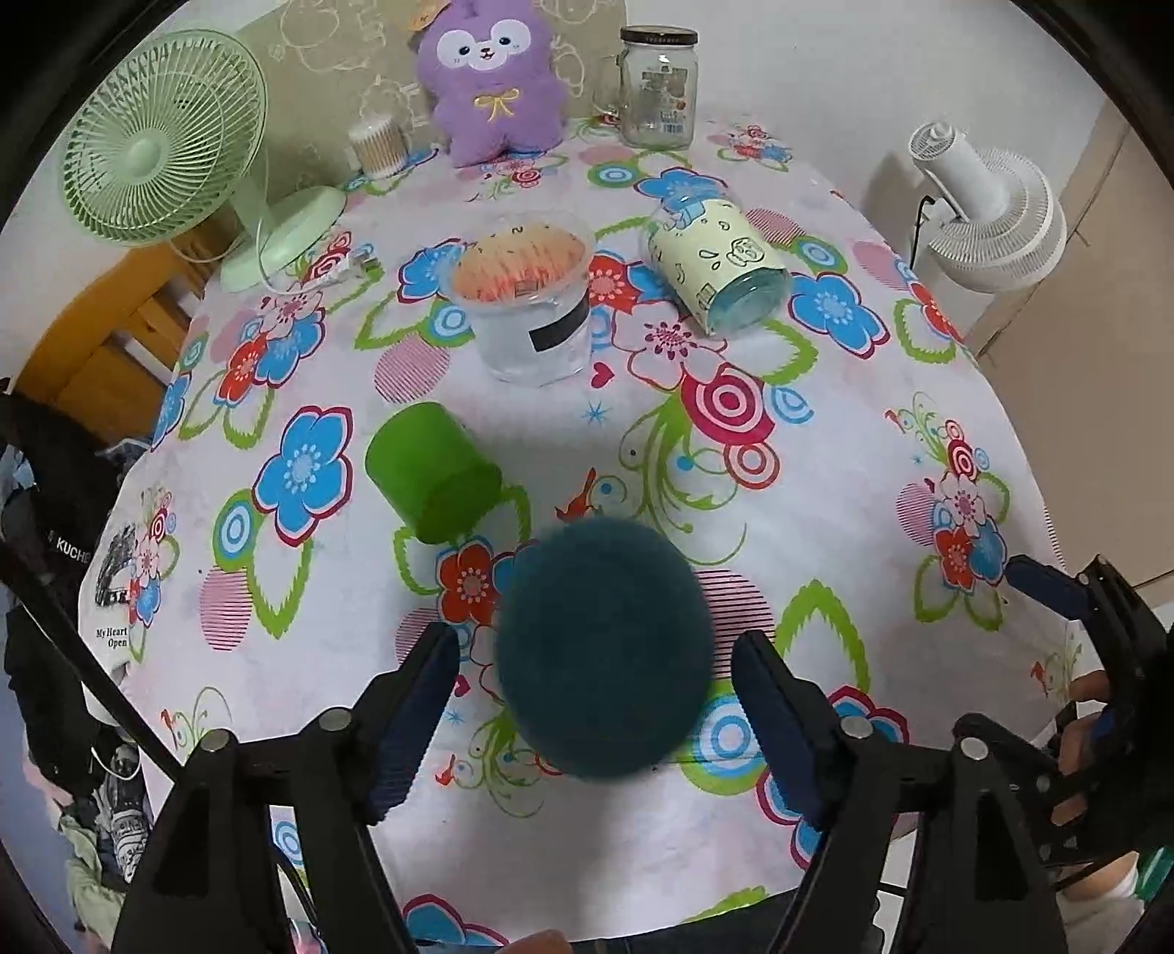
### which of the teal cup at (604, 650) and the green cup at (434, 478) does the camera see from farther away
The green cup

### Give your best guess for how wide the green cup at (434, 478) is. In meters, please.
~0.046 m

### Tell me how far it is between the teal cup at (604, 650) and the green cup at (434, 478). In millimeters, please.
~121 mm

